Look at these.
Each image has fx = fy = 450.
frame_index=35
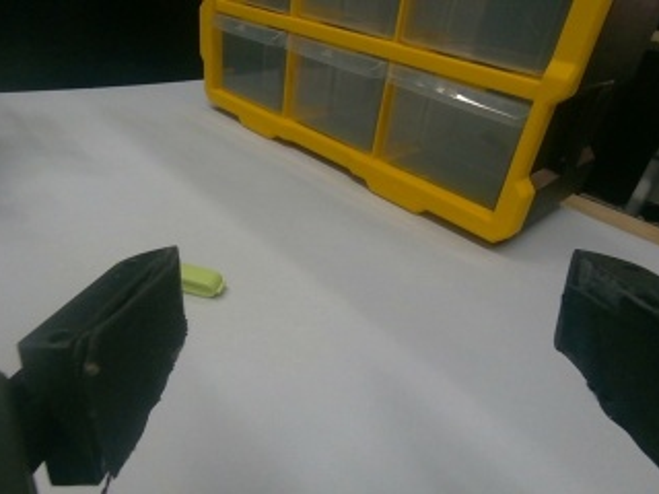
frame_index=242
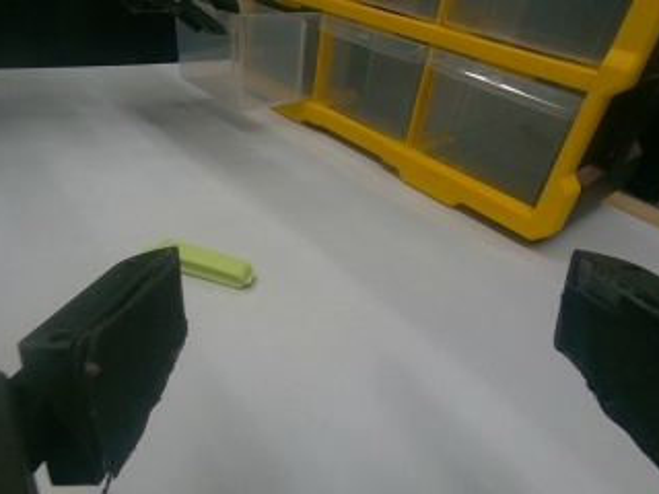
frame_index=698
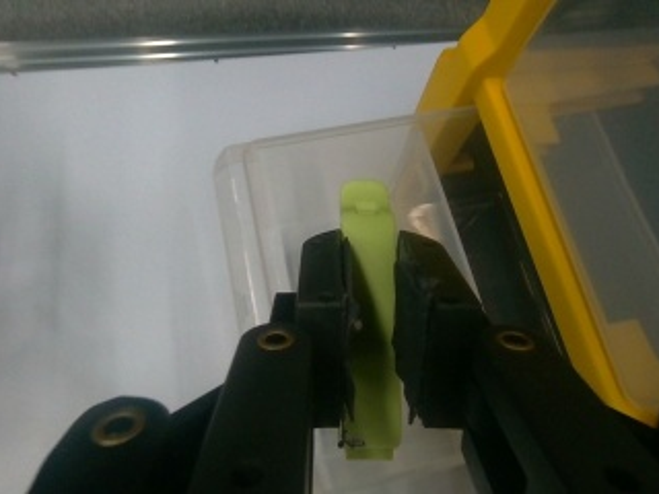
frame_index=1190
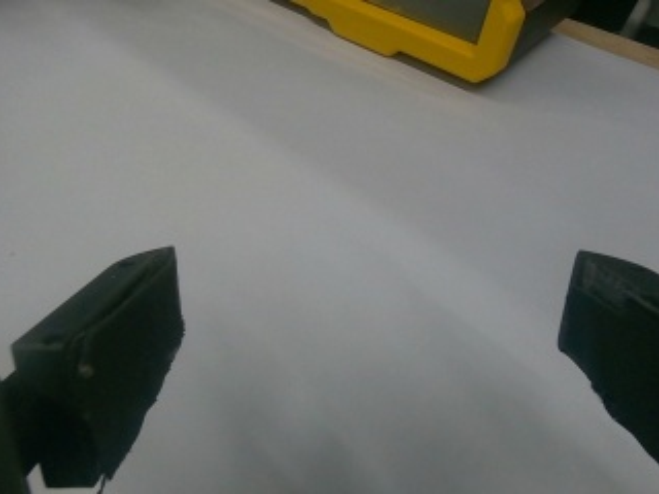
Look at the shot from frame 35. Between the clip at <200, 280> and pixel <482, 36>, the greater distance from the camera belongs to pixel <482, 36>.
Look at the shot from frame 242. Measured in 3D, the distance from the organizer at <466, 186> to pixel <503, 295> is 9.9 cm.
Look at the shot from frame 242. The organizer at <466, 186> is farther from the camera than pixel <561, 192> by 4.8 cm.
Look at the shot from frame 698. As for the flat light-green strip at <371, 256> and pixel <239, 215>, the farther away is pixel <239, 215>.
